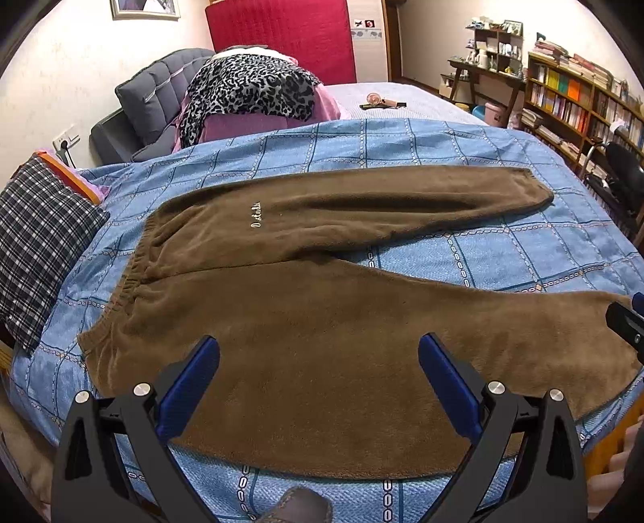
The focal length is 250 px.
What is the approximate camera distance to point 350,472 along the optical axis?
0.155m

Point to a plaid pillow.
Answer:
[36,250]

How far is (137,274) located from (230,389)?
25.8cm

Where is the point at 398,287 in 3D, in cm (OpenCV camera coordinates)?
(9.6, 2.7, 28.6)

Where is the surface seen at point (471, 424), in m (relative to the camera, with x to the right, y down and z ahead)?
(0.049, 0.051, 0.056)

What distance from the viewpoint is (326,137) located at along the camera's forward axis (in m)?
0.578

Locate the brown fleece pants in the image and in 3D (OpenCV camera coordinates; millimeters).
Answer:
(322, 322), at (4, 63, 267)

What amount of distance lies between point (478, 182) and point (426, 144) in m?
0.189

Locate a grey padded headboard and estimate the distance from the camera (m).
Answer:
(157, 97), 0.916 m

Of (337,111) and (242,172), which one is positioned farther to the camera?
(337,111)

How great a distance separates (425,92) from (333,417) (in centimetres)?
247.7

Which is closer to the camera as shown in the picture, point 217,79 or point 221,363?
point 221,363

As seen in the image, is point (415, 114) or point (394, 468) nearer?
point (394, 468)

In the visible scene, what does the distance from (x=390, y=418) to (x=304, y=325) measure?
0.134 meters

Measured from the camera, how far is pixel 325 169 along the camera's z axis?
1.648 ft

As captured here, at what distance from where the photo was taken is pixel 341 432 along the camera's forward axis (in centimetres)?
18.4

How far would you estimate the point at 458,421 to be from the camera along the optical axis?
65 millimetres

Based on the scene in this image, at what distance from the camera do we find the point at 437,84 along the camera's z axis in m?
3.024

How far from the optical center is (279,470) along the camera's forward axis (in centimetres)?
16.2

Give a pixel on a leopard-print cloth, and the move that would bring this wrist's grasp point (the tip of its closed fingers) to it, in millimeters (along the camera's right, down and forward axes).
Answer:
(246, 87), offset (-302, -775, 674)

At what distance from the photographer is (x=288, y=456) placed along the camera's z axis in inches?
6.74
